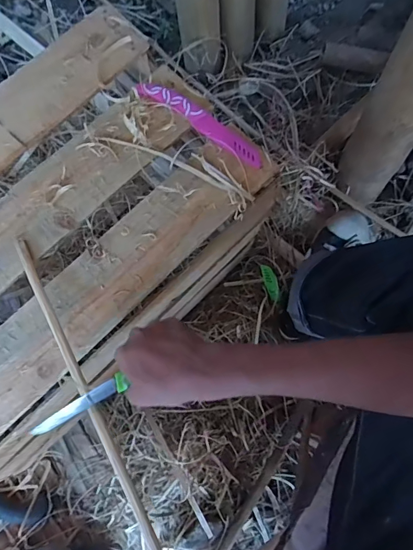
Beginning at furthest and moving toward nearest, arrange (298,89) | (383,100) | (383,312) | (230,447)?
1. (298,89)
2. (230,447)
3. (383,100)
4. (383,312)

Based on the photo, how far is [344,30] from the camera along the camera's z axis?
1059 mm

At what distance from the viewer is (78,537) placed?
2.388 ft

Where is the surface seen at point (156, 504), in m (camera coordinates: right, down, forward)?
(-0.092, 0.419, 0.721)

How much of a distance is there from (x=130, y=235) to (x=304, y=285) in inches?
12.49

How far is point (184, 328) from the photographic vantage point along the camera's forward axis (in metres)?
0.431

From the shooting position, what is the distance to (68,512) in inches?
28.33

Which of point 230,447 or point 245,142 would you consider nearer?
point 245,142

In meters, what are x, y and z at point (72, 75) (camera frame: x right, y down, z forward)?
(-0.177, -0.258, 0.571)

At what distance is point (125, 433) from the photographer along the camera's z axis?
0.784 m

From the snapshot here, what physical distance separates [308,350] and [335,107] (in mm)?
782

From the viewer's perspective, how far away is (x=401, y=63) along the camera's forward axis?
22.37 inches

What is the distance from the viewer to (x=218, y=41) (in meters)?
0.931

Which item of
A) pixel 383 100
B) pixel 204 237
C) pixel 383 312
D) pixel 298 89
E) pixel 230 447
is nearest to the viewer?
pixel 383 312

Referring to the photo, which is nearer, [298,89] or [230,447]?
[230,447]

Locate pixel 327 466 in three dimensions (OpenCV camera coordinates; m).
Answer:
(0.171, 0.274, 0.572)

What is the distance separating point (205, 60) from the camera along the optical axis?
0.902 m

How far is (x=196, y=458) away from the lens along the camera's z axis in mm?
709

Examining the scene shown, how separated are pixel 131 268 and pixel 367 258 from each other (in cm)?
29.3

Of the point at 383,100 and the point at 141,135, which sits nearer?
the point at 141,135

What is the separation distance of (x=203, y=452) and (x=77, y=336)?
360 millimetres

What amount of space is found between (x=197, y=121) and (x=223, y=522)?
2.213 ft

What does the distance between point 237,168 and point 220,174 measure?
0.038 metres
